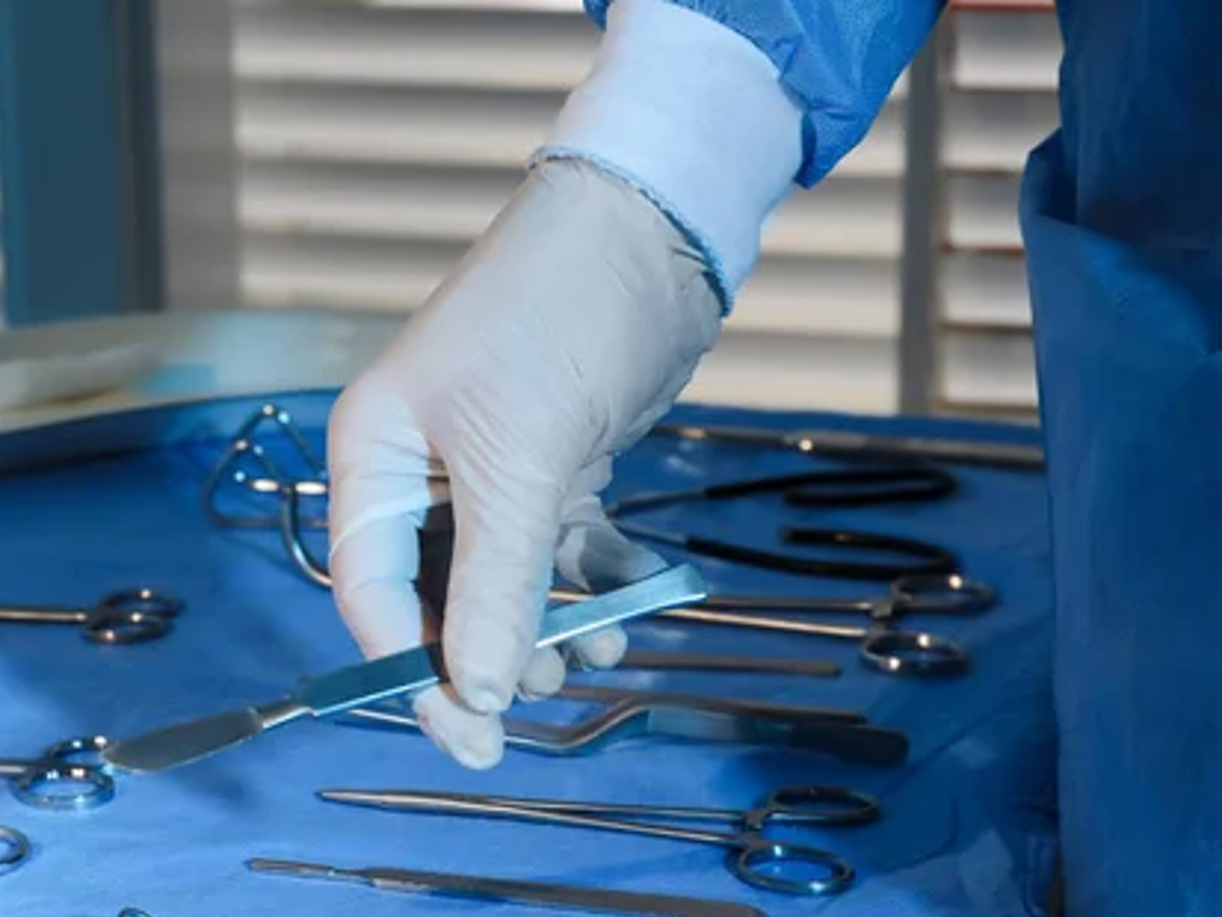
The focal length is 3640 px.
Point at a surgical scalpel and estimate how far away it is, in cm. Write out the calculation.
Location: (386, 678)
Opposite edges: (107, 761), (699, 578)
Apparent span = sqrt((699 - 107)**2 + (761 - 578)**2) = 620 px
True span ~ 17.7 cm
Depth = focal length * true span / apparent span = 3640 * 17.7 / 620 = 103.9 cm
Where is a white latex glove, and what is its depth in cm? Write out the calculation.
Location: (513, 439)
Opposite edges: (424, 729), (613, 178)
Apparent span = sqrt((613 - 424)**2 + (729 - 178)**2) = 583 px
True span ~ 16.9 cm
Depth = focal length * true span / apparent span = 3640 * 16.9 / 583 = 105.5 cm
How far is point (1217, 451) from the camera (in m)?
0.943
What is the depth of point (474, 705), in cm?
102.8
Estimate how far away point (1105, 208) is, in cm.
105.0
